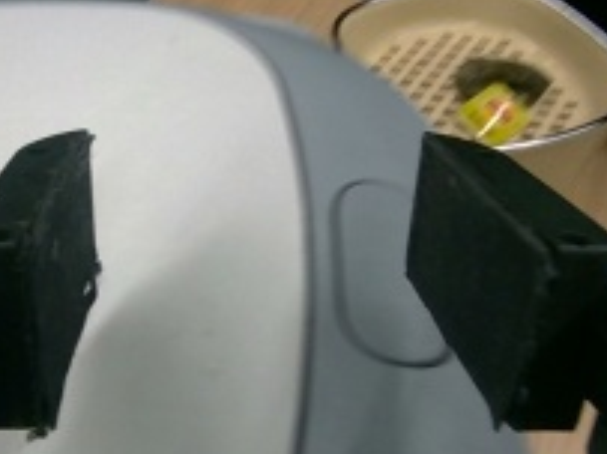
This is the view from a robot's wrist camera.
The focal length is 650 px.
| camera-to-point at (512,132) distance (centimetres) | 36.2 |
| dist the point at (512,132) to the point at (512,297) (centimetres) | 29.5 |
| 3D distance between the point at (533,100) and the point at (294,210) (centimetres) | 28.5 |
| the point at (139,22) camera depth (centimetres) | 16.4 |
| lens-to-point at (533,100) distance (centimetres) | 37.6 |
| est. distance the point at (336,434) to the point at (342,401) (centimetres) | 0.6 |
| the point at (342,401) observed depth (centimetres) | 10.6 |
| how much farther the point at (294,210) is than the point at (336,434) (centimetres) | 2.7 |
